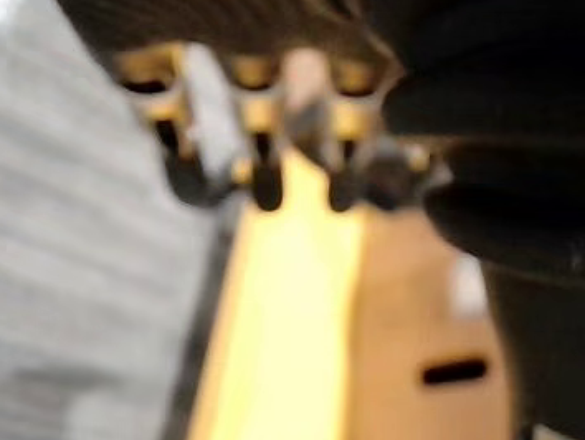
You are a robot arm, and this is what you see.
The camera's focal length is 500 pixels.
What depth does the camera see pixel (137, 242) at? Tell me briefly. About 70.0 centimeters.
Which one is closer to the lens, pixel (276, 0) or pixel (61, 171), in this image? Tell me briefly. Pixel (276, 0), by the look of it.
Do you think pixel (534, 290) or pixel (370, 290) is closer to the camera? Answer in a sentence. Pixel (534, 290) is closer to the camera.
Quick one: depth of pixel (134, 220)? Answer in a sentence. I'd say 70.9 centimeters.
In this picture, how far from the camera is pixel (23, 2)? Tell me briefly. About 72.3 centimeters from the camera.
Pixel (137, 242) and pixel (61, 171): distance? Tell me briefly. Somewhere around 12.8 centimeters.
